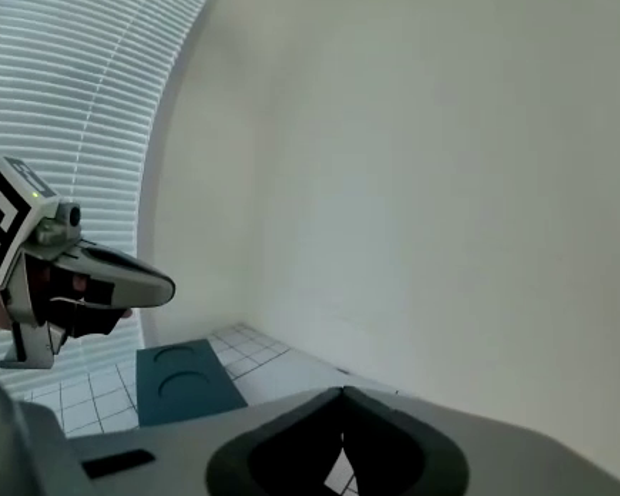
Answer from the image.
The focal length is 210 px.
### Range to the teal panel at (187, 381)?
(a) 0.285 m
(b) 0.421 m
a

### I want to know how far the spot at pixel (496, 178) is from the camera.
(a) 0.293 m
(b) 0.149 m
a

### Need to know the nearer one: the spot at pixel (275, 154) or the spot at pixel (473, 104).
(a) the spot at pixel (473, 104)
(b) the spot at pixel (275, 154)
a

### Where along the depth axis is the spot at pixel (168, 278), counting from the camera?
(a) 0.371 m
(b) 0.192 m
b

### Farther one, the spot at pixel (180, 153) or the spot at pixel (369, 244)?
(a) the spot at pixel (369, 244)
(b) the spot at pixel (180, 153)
b

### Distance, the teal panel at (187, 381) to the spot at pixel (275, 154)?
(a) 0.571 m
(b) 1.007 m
a

